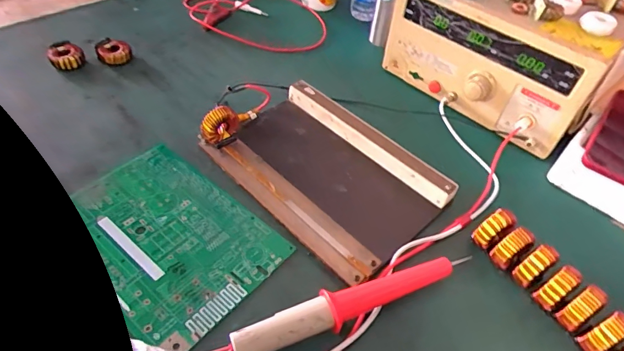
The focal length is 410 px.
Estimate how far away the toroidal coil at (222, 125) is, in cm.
55.4
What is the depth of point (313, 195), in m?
0.54
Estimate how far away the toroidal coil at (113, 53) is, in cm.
70.6
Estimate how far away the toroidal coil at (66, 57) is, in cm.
68.4
